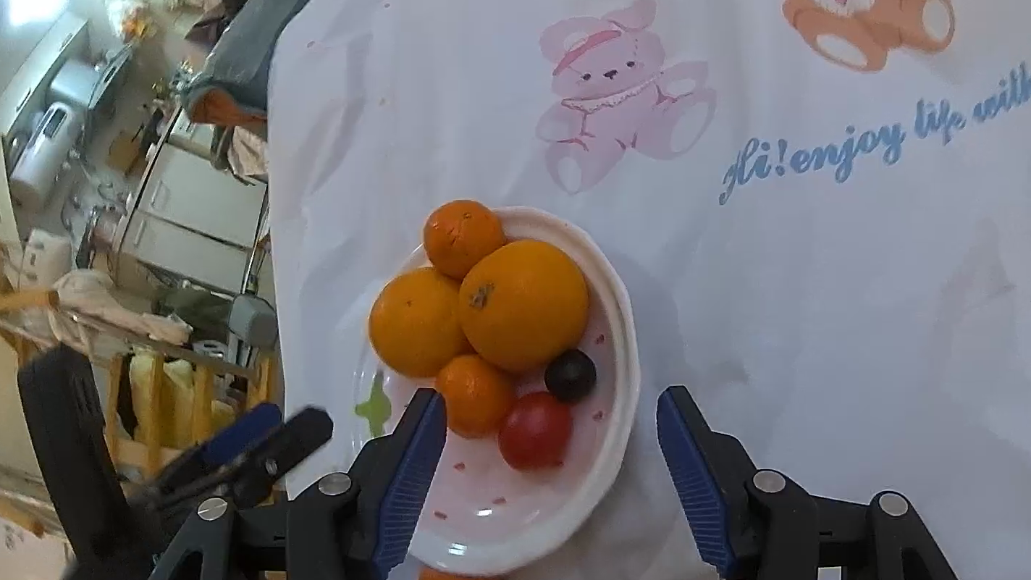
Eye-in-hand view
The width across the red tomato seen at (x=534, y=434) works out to 3.3 centimeters.
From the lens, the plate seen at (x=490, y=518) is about 20.6 centimeters away.
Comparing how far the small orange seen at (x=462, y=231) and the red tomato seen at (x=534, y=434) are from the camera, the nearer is the red tomato.
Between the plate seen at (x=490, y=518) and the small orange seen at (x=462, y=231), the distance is 15.0 centimeters.
